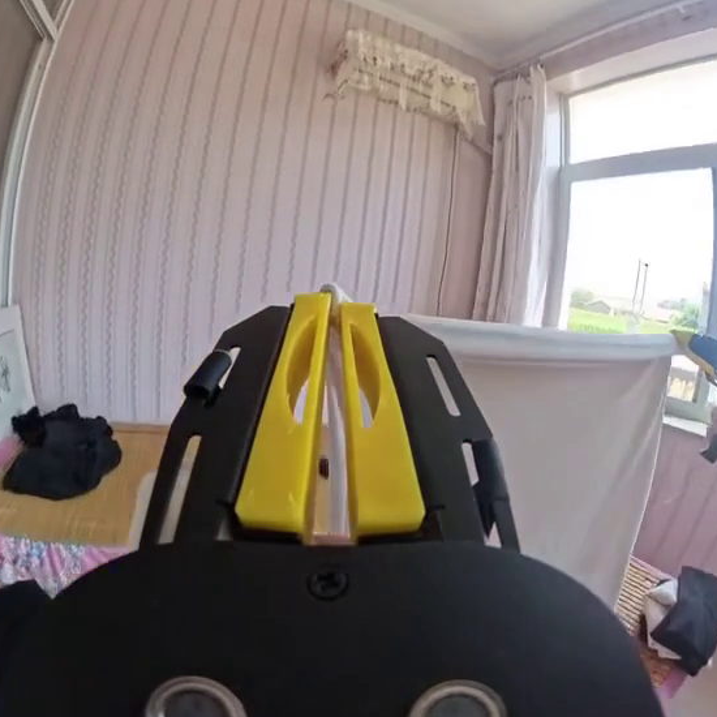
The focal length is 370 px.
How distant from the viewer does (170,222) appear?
1.503 meters

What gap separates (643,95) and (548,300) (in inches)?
64.27

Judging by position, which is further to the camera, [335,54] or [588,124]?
[588,124]

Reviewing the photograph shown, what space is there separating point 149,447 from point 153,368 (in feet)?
1.304

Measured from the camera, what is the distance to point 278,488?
69mm

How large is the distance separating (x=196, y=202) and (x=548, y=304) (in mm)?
2339

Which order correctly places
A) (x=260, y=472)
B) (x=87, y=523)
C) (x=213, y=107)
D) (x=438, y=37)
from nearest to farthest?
(x=260, y=472) → (x=87, y=523) → (x=213, y=107) → (x=438, y=37)

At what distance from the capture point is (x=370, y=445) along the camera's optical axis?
7.8 cm

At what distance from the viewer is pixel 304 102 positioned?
1.611 metres

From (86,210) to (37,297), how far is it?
0.484 meters

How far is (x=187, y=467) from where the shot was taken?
0.072m

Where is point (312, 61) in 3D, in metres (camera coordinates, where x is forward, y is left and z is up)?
(1.544, 0.242, 1.584)

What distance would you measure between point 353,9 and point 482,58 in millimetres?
1116

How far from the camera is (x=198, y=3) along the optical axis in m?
1.146

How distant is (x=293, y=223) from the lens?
71.24 inches

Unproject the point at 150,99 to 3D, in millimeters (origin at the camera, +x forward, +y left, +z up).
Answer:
(1249, 979, 1168)

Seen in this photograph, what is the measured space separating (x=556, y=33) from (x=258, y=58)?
2079 millimetres

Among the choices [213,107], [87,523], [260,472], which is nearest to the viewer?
[260,472]

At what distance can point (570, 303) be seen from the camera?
7.707ft

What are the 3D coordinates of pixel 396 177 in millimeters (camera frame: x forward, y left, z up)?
(2018, -242, 1074)

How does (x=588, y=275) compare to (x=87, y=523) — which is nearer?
(x=87, y=523)

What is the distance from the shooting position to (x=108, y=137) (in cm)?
122.4

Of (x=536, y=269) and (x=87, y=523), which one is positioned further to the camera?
(x=536, y=269)
